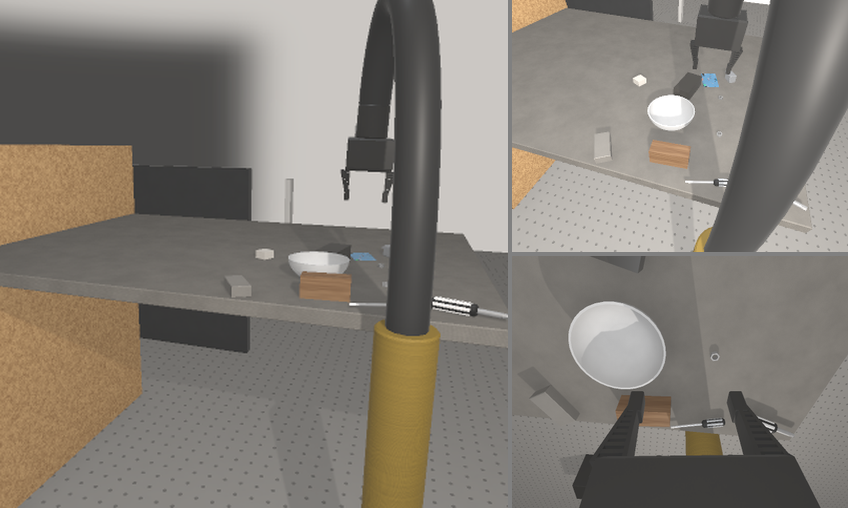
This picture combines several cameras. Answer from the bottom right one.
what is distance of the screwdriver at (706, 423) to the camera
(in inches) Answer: 15.4 inches
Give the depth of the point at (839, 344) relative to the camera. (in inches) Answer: 12.1 inches
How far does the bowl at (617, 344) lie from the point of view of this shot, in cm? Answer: 30.7 centimetres
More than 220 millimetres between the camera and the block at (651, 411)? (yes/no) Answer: yes
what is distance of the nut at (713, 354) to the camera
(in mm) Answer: 312 millimetres
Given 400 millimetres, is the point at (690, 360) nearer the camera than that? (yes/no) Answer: yes
